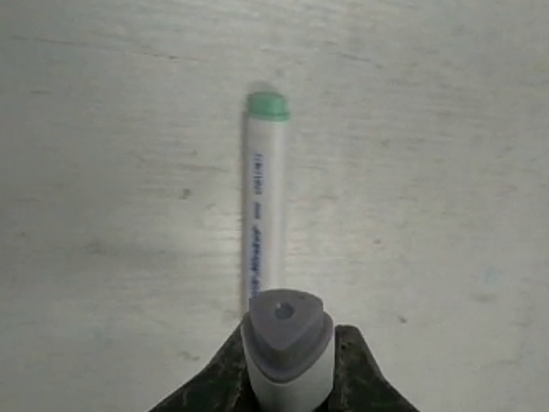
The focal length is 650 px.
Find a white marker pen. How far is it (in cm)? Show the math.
Location: (266, 106)
Endpoints: (245, 200), (286, 201)
Span in the image = √((286 - 245)² + (201 - 200)²) = 41 px
Physical span ≈ 1.3 cm
Depth = focal length · physical span / span in the image = 650 · 1.3 / 41 = 20.6 cm
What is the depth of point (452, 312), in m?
0.252
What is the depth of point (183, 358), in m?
0.216
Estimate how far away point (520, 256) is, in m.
0.255
